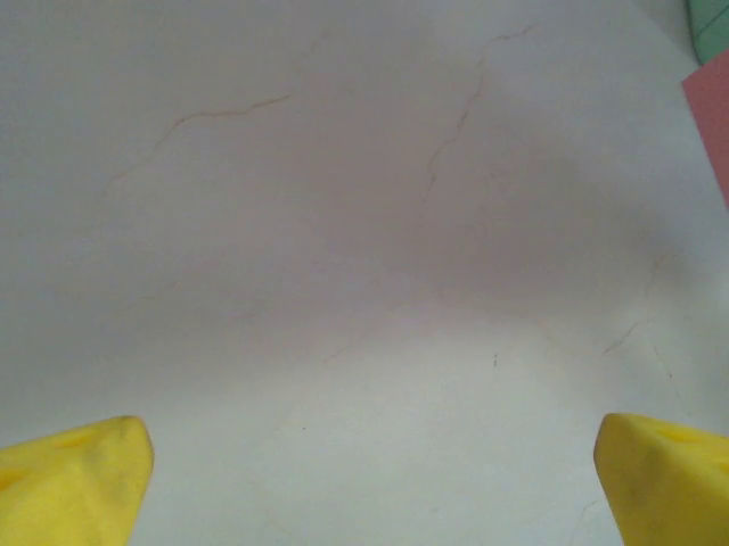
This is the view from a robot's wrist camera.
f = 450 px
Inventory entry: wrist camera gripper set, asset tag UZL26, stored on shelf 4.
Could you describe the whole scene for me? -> The view is mostly a pale, whitish surface with thin brownish vein-like lines and a soft shadow across it. Two yellow finger-like tips enter from the lower left and lower right corners. At the upper right edge, part of a flat pinkish-red item and a bit of something green are visible.
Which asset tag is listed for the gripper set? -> The asset tag listed for the gripper set is UZL26.
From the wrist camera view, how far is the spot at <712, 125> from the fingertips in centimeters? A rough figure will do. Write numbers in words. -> Twenty-four centimetres
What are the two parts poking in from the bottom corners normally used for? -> They look like a gripper's fingers, which are normally used to grasp and hold things.
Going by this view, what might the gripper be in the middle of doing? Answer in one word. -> Reaching
